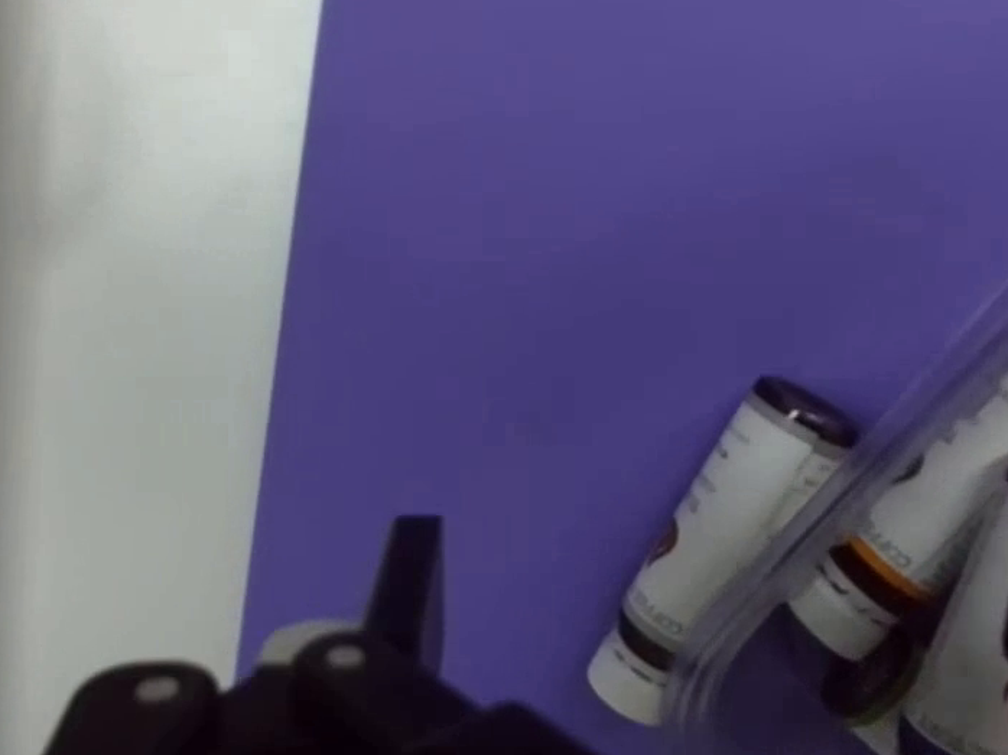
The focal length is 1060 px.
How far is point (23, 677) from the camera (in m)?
0.287
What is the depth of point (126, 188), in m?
0.249
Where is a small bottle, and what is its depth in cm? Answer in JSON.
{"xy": [789, 436], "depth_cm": 20.8}
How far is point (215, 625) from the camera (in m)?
0.273
